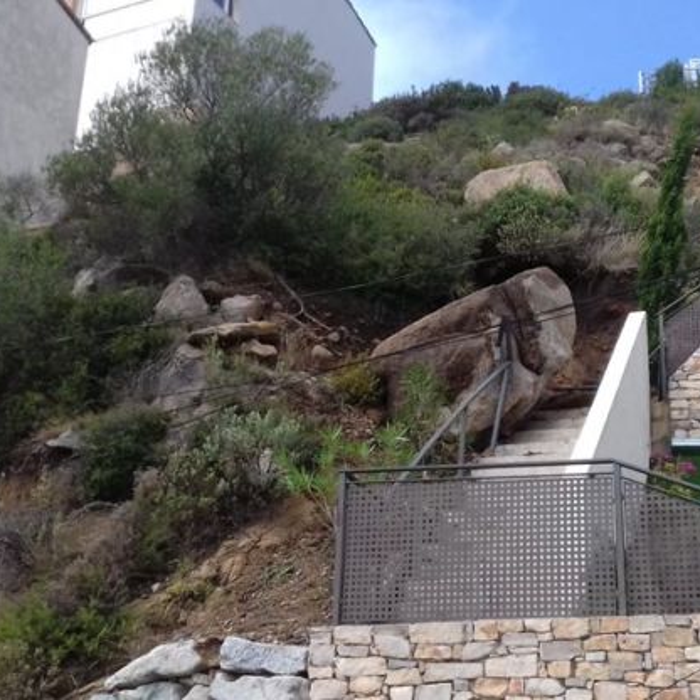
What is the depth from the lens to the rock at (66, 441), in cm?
1182.0
